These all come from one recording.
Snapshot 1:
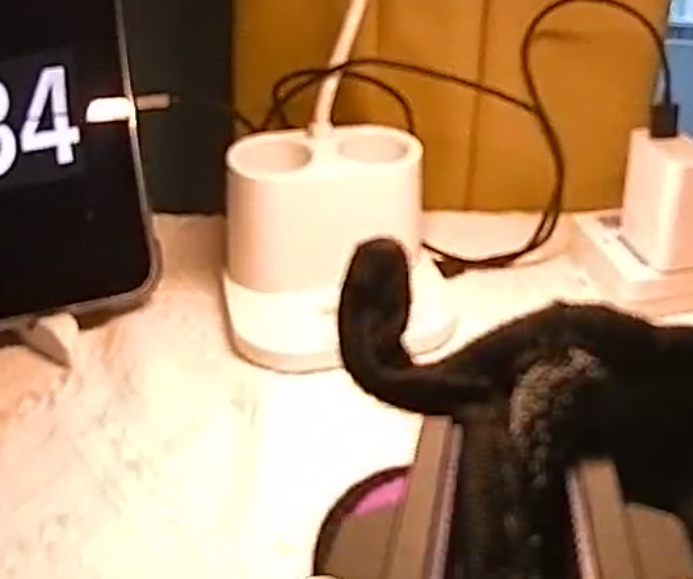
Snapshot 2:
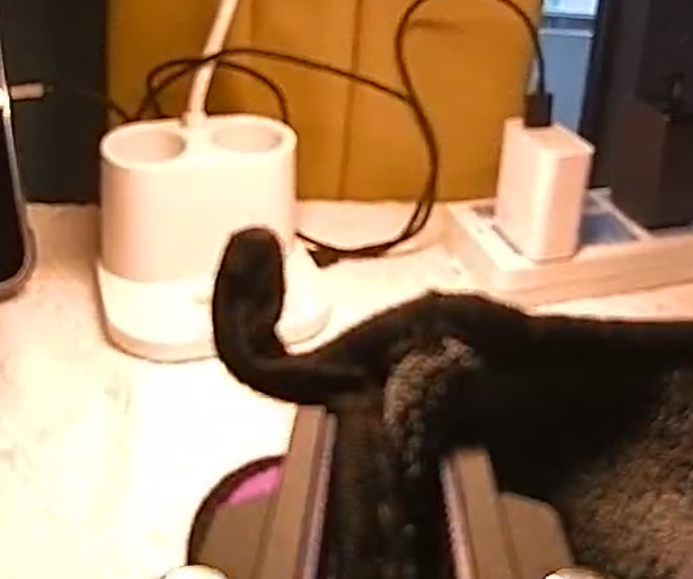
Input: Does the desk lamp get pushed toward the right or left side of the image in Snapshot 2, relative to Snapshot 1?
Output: left
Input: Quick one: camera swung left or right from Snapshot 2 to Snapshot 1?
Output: left
